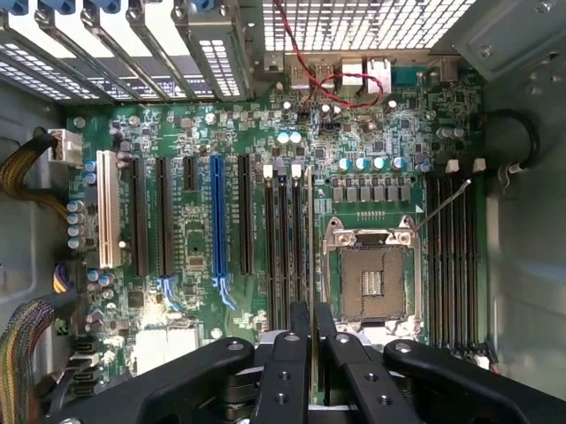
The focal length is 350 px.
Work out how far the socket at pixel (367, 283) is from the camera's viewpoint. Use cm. 26.9
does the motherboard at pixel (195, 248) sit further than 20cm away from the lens yes
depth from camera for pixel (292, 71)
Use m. 0.252
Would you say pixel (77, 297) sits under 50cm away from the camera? yes
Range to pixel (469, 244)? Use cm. 26.8
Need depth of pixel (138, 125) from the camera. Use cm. 26.7
